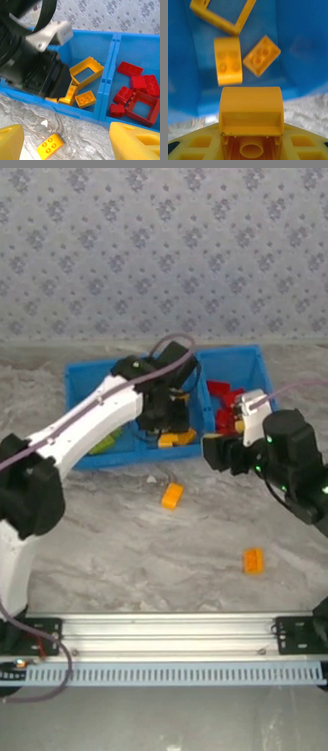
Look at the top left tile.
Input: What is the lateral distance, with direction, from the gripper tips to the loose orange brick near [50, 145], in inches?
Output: left 1.3 in
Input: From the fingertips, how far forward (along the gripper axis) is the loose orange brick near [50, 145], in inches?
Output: 5.4 in
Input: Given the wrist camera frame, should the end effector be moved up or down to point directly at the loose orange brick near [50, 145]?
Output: down
